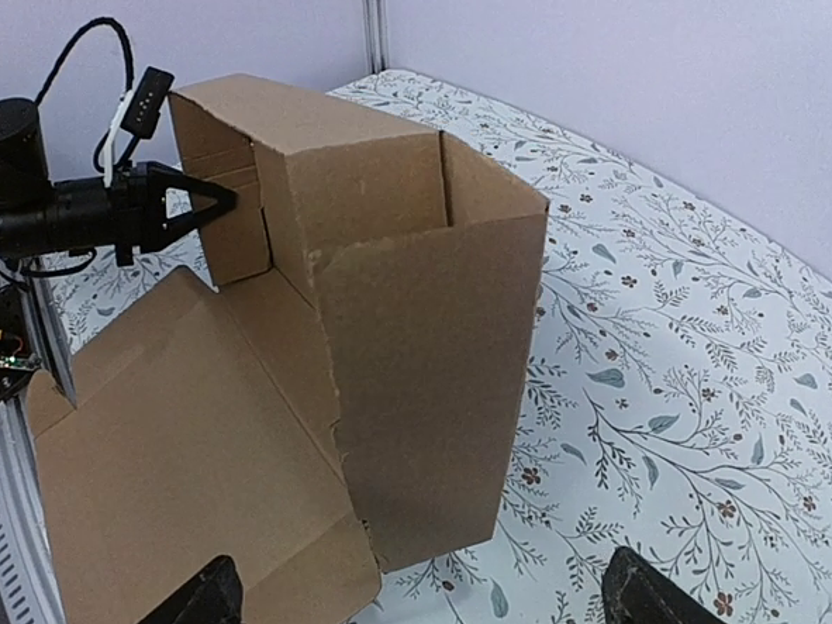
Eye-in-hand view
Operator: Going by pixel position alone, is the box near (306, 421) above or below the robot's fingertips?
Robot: Above.
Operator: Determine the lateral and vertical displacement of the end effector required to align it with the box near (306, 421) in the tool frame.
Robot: 73 millimeters left, then 96 millimeters down.
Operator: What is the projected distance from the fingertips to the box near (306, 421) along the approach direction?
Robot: About 196 millimeters.
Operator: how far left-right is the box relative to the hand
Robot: 73 millimeters left.
